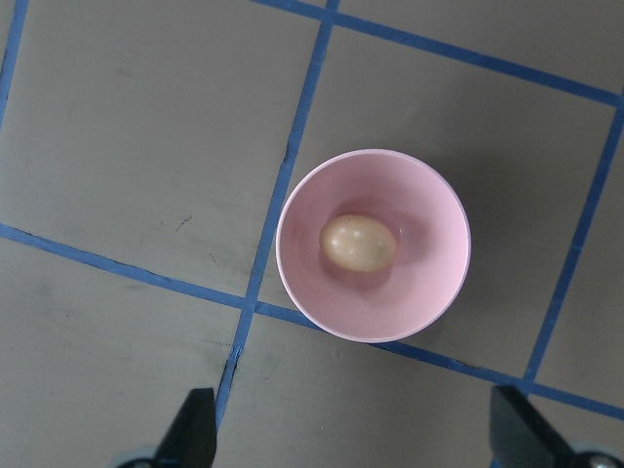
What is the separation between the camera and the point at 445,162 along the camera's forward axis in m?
0.36

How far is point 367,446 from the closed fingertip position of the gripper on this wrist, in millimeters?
260

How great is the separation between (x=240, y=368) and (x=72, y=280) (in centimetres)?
16.0

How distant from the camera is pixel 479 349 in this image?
37.5cm

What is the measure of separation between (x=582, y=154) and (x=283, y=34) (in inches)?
10.00

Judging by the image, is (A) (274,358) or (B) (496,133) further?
(A) (274,358)

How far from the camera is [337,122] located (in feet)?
1.18

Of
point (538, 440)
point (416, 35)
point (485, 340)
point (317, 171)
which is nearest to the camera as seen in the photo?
point (538, 440)

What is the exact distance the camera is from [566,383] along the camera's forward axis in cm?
37.5

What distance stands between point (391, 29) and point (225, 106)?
14.3 centimetres

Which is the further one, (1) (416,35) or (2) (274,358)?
(2) (274,358)

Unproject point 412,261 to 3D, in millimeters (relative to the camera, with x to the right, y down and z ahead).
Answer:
(76, 23, 357)

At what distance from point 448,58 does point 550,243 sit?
6.61 inches

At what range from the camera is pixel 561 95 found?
35.1 centimetres

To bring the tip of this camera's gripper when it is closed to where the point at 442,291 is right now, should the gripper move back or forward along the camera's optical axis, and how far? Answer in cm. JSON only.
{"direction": "forward", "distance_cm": 16.5}

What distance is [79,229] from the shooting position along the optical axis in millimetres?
376

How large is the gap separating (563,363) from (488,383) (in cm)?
6.3

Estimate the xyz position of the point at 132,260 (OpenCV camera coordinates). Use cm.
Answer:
(-15.4, 2.3, 37.7)

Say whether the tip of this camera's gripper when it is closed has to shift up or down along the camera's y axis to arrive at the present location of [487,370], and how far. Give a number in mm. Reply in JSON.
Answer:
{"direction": "down", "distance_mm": 56}

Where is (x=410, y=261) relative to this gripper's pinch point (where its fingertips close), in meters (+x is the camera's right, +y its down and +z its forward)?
(0.063, -0.036, 0.198)

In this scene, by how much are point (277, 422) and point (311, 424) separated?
0.03 metres

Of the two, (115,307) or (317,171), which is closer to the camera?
(317,171)

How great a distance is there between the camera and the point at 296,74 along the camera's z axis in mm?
356

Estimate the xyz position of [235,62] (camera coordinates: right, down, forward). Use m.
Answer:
(-0.064, -0.135, 0.357)

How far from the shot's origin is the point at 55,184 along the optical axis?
0.37 metres

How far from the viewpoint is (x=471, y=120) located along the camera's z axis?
35.5cm

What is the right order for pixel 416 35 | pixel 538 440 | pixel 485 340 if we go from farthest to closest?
pixel 485 340 > pixel 416 35 > pixel 538 440
